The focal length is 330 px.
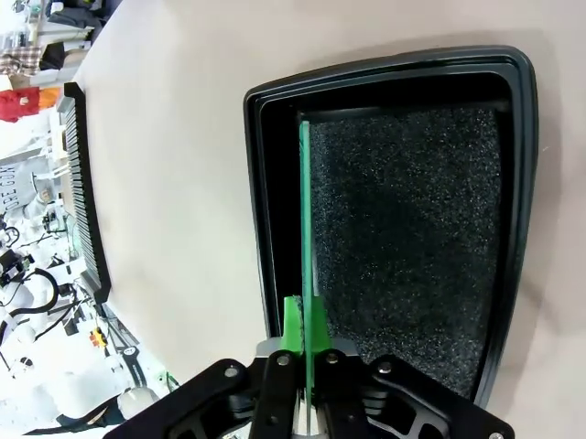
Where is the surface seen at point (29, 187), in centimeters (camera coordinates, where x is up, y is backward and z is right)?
(32.1, -207.9, -217.9)

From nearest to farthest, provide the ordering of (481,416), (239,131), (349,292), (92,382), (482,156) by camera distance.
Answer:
(481,416) < (482,156) < (349,292) < (239,131) < (92,382)

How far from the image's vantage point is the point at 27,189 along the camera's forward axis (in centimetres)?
207.4

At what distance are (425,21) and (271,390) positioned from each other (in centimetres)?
16.1

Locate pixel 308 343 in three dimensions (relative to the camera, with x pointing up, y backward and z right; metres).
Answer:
(-0.042, -0.114, 0.005)

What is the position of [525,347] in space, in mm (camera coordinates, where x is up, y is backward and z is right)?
(-57, -121, 109)

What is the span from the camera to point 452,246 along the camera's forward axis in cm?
12.9

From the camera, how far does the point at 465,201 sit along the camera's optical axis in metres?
0.121

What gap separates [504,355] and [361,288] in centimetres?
8.4

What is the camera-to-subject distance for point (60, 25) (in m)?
2.582

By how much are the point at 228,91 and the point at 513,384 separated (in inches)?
10.30

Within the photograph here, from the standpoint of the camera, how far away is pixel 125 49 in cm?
35.9

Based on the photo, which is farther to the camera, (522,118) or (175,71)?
(175,71)

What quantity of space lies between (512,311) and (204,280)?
0.910ft

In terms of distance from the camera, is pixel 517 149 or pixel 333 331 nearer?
pixel 517 149

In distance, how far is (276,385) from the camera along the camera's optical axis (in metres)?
0.093

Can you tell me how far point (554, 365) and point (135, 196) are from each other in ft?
1.517

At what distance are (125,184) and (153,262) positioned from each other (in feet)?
0.406

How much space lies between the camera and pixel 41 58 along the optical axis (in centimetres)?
255.1

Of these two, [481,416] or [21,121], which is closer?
[481,416]

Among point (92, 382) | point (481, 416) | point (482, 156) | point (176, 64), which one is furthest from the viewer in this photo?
point (92, 382)

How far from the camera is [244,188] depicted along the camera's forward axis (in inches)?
9.45

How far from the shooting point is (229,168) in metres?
0.247
